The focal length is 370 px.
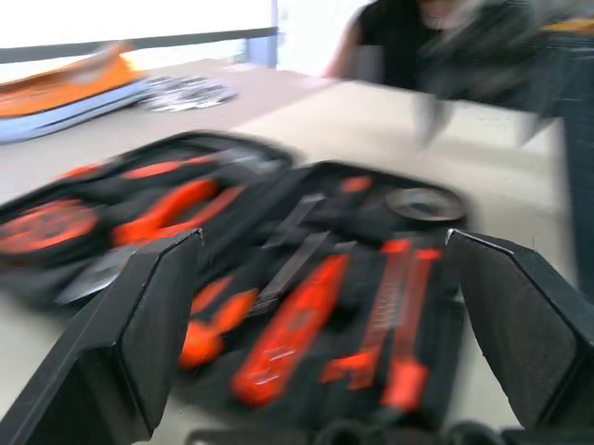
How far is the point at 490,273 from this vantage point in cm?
8.2

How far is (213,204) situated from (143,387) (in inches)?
7.77

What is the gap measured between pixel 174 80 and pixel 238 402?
597 millimetres

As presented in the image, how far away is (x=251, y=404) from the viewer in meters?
0.14

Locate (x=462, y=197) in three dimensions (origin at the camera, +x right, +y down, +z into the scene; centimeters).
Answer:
(12.7, -2.1, 27.5)

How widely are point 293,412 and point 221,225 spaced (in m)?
0.12

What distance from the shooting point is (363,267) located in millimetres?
215

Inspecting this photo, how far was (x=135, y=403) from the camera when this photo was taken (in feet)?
0.21

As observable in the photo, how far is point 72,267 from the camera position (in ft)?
0.64

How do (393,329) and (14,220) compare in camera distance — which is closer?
(393,329)

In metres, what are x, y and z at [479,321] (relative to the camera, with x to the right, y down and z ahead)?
(0.044, 0.023, 0.086)

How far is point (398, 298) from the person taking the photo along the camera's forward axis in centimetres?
19.4

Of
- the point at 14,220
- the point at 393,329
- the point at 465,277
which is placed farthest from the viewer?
the point at 14,220

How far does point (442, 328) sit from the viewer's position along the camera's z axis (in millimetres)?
175

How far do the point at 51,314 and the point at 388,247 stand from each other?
188mm

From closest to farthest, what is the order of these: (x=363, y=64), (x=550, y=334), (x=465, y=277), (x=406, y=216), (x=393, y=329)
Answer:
(x=550, y=334), (x=465, y=277), (x=393, y=329), (x=406, y=216), (x=363, y=64)

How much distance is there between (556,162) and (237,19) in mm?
1091

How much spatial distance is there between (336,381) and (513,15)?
24.4 centimetres

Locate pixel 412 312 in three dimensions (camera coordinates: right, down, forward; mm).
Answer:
(60, 44, 184)

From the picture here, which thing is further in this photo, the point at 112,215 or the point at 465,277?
the point at 112,215

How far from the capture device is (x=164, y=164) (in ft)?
0.94

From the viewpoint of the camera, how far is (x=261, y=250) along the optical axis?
0.721ft

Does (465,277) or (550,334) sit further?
(465,277)
